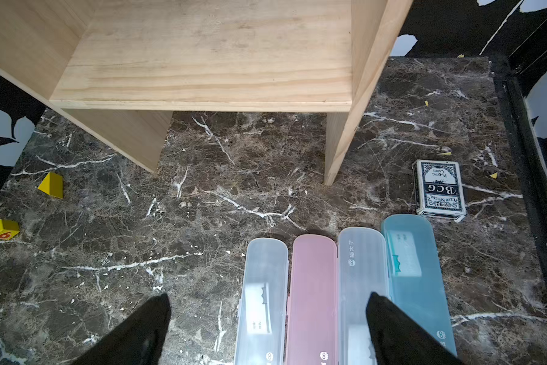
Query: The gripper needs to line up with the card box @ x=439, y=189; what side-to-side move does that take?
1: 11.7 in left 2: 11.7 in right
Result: 2
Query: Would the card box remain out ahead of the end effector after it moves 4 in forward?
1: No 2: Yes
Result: 2
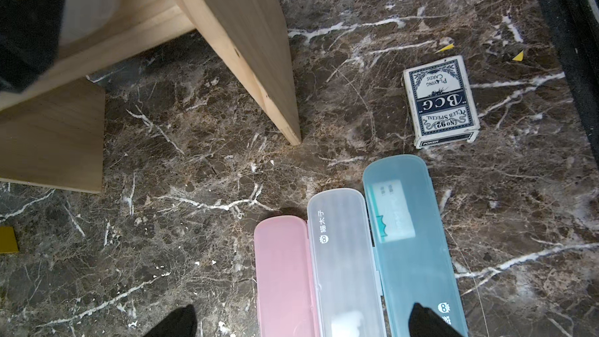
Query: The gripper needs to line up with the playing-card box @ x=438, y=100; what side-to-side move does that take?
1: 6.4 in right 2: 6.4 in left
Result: 1
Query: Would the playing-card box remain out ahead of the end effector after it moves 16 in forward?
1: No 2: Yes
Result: 1
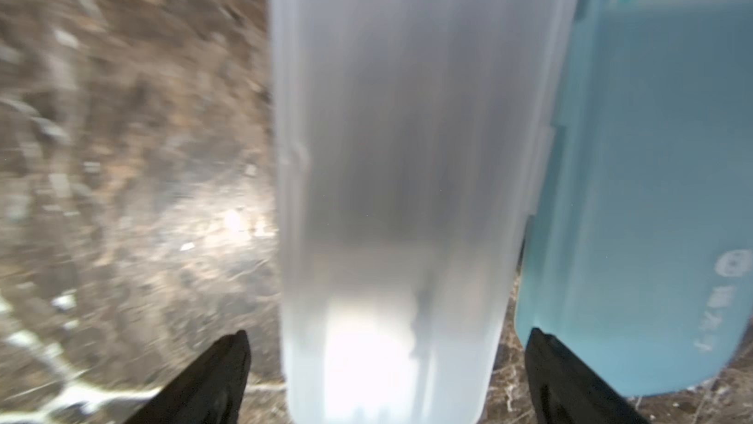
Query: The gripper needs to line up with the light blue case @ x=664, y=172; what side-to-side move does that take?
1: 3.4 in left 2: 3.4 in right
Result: 2
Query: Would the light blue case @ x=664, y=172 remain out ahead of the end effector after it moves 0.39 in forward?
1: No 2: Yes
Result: 2
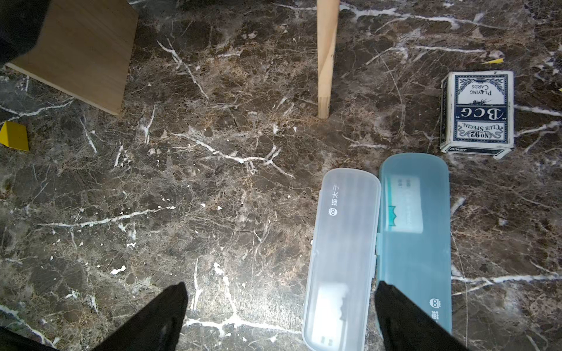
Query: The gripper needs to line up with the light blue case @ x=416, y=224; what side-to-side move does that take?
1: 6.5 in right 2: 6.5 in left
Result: 1
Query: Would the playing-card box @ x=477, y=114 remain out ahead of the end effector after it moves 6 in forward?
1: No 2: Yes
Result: 2
